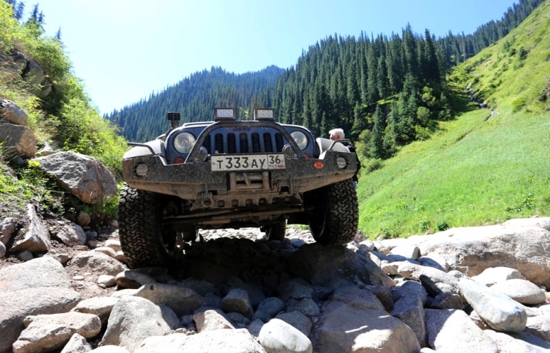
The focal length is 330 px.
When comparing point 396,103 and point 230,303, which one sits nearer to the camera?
point 230,303

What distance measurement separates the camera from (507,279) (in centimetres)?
389

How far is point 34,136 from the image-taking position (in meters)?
5.50

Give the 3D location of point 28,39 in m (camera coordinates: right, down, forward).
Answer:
(-7.96, -4.42, 10.53)

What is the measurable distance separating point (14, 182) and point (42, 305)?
2.85 metres

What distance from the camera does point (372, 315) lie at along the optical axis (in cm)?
261

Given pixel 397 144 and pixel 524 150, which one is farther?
pixel 397 144

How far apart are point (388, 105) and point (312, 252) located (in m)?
78.6

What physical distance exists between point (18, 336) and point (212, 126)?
217cm

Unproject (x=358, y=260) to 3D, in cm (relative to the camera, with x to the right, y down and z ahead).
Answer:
(96, 97, 375)

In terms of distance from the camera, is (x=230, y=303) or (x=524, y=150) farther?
(x=524, y=150)

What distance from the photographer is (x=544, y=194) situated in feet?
31.1

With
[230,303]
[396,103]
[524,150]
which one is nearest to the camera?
[230,303]

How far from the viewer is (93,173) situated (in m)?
5.43

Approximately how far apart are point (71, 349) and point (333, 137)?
14.1 ft

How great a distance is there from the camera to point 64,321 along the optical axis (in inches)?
86.3

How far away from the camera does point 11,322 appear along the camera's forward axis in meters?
2.18

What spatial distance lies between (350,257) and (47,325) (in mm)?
2890

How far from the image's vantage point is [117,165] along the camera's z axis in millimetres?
8711

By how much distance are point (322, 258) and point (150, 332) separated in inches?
82.2

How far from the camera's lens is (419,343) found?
2.49 metres

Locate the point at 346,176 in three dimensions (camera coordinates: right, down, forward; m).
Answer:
(0.74, 0.00, 3.37)

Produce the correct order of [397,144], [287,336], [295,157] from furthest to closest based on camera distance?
[397,144], [295,157], [287,336]
